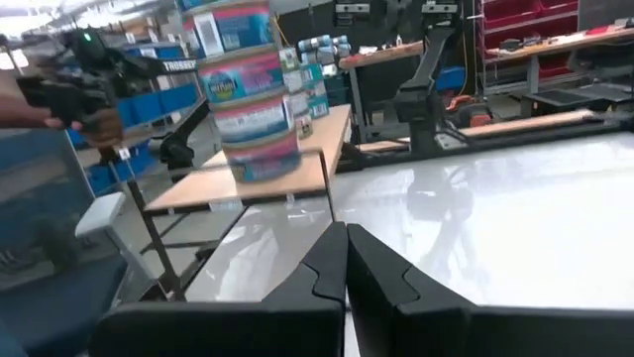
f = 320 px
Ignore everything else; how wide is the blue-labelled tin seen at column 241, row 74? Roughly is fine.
4 centimeters
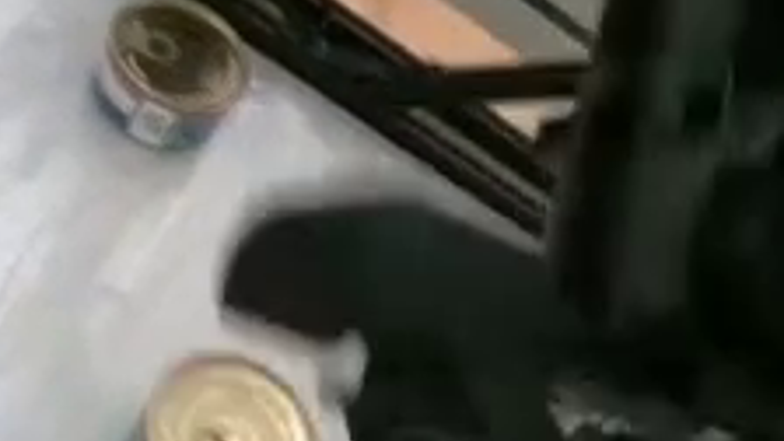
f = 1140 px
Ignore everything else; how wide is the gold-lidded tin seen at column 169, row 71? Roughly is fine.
8 centimeters
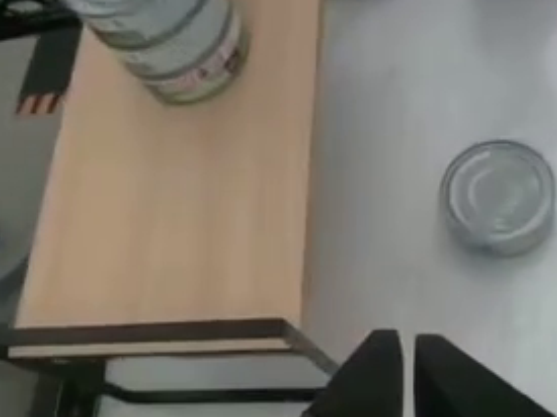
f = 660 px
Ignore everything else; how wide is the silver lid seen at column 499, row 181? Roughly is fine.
8 centimeters
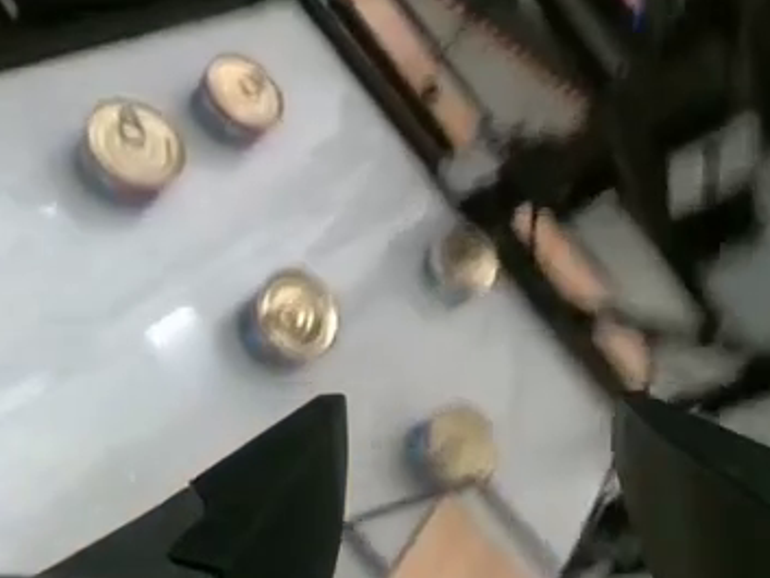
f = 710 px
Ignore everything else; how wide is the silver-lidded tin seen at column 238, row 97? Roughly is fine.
8 centimeters
